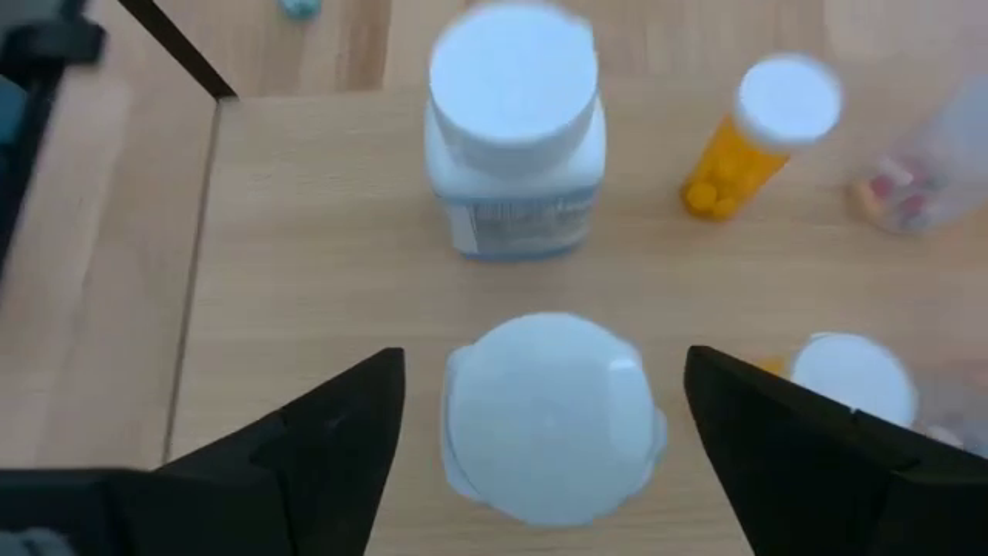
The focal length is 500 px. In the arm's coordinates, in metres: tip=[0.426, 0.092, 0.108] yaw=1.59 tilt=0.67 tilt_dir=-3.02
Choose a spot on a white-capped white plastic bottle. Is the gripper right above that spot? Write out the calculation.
White-capped white plastic bottle: pixel (544, 417)
Going straight down, the gripper lands at: (545, 366)
Gap right in the picture: about 0.000 m
Gap up in the picture: about -0.011 m
Picture right, in the arm's axes = (cos(yaw), sin(yaw)) = (cos(1.59), sin(1.59)) = (-0.019, 1.000)
Picture up, in the arm's axes = (-sin(yaw), cos(yaw)) = (-1.000, -0.019)
Move = gap right * picture right + gap up * picture up = 0.000 * (-0.019, 1.000) + (-0.011) * (-1.000, -0.019) = (0.011, 0.000) m
Target = tip + move = (0.426, 0.092) + (0.011, 0.000) = (0.437, 0.092) m
Distance to move = sqrt(0.011^2 + 0.000^2) = 0.011 m
Lined up (within 0.02 m)? 0.011 < 0.02, so yes
